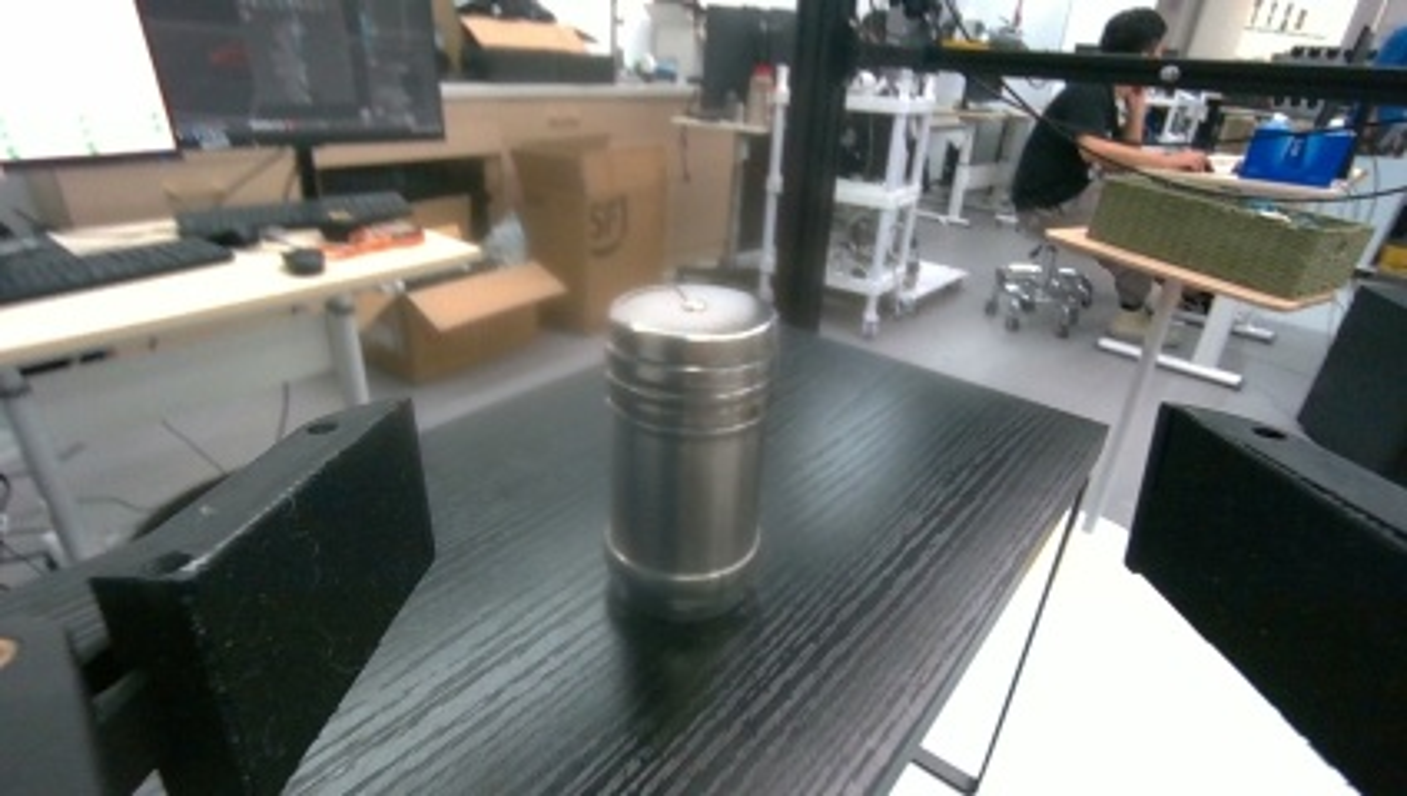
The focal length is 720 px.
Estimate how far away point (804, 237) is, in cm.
135.8
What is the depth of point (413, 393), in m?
2.17
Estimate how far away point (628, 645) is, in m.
0.18
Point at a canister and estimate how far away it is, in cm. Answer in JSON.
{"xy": [688, 449], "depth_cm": 16.3}
